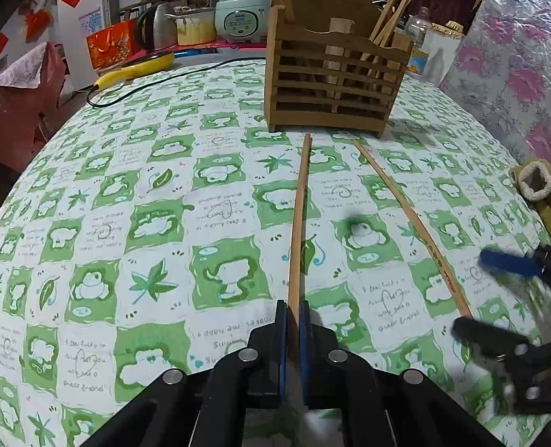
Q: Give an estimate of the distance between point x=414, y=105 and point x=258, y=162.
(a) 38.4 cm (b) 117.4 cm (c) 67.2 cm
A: (a) 38.4 cm
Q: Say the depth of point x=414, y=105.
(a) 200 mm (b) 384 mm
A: (b) 384 mm
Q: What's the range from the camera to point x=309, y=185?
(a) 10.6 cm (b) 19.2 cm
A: (b) 19.2 cm
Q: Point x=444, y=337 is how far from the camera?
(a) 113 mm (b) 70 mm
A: (a) 113 mm
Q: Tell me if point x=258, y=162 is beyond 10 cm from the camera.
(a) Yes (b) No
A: (a) Yes
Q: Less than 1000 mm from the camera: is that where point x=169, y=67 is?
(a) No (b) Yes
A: (b) Yes
